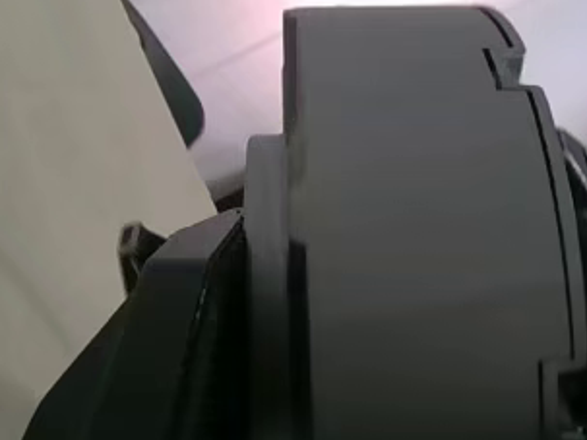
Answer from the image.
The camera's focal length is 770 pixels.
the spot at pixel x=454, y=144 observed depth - 3.5 inches
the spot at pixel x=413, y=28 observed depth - 4.0 inches
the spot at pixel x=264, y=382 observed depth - 3.4 inches
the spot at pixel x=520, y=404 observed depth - 3.1 inches
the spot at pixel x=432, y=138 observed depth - 3.5 inches
